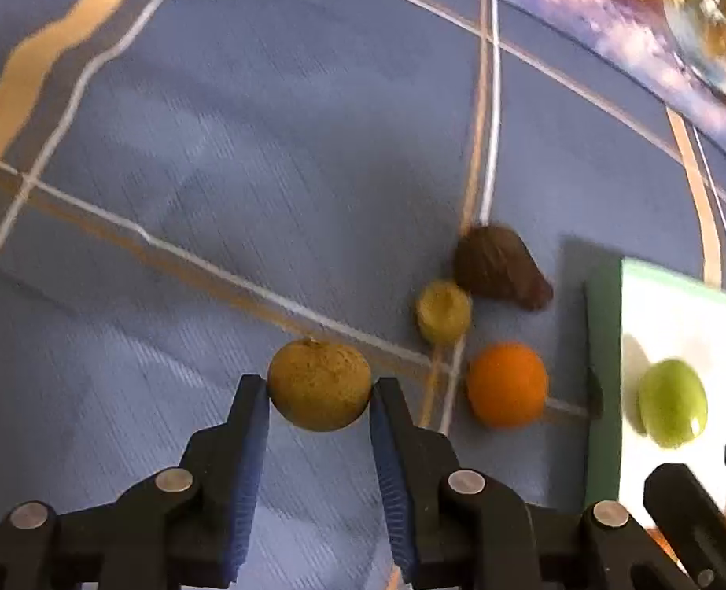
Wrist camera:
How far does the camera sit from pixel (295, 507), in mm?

Approx. 161 mm

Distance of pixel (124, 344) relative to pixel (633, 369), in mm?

Approx. 245 mm

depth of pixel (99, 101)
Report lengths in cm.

Approx. 17.8 cm

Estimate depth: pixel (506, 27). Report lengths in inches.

Approx. 11.5 in

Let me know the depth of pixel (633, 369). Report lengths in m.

Approx. 0.231 m

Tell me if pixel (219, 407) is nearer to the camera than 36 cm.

Yes

